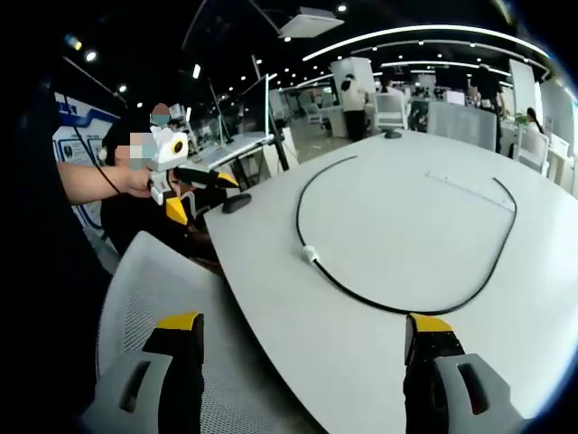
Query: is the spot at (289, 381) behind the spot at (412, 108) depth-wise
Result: Nope
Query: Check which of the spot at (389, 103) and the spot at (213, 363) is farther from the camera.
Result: The spot at (389, 103)
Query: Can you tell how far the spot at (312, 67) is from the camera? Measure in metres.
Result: Around 4.17 metres
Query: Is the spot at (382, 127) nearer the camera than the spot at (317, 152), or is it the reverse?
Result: The spot at (382, 127)
